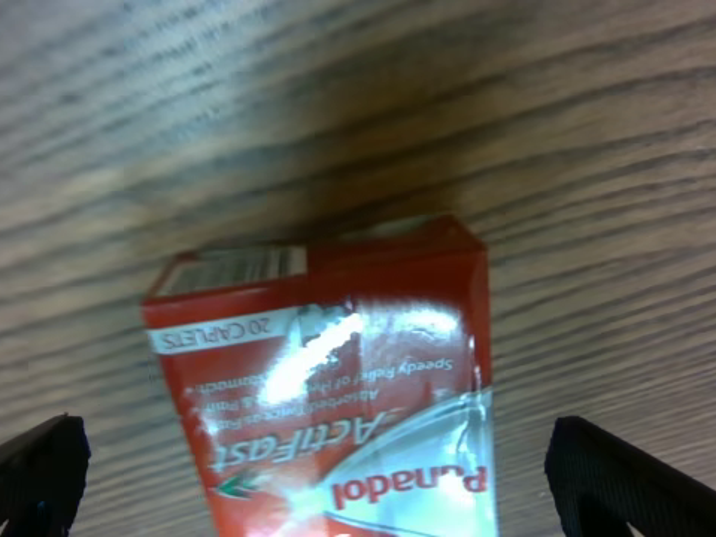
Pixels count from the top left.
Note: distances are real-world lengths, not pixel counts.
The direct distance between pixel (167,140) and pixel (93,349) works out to 0.06 meters.
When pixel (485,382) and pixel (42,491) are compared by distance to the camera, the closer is pixel (42,491).
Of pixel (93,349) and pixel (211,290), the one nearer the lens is pixel (211,290).
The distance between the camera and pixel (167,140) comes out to 0.11 meters.
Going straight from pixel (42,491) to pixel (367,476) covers 0.06 meters.
